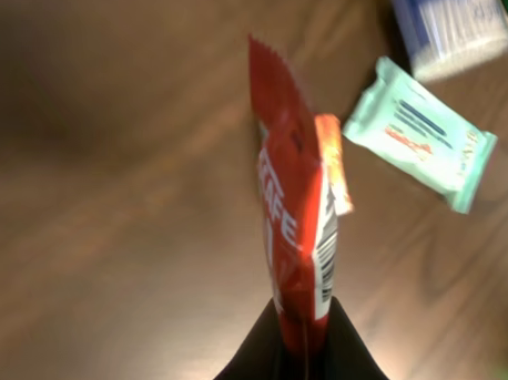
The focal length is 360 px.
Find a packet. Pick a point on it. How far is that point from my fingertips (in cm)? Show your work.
Where the fingertips would meet: at (304, 315), depth ≈ 9.5 cm
Packet: at (405, 125), depth ≈ 29.3 cm
Ahead = object depth - fingertip depth = 29.3 - 9.5 = 19.8 cm
Right of the fingertips ≈ 8.0 cm
Down from the fingertips ≈ -8.4 cm
Straight-line distance = sqrt(ahead^2 + right^2 + down^2) = sqrt(19.8^2 + 8.0^2 + (-8.4)^2) = 22.9 cm
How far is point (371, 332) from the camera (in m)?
0.288
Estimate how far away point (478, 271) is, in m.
0.336
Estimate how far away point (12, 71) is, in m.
0.216
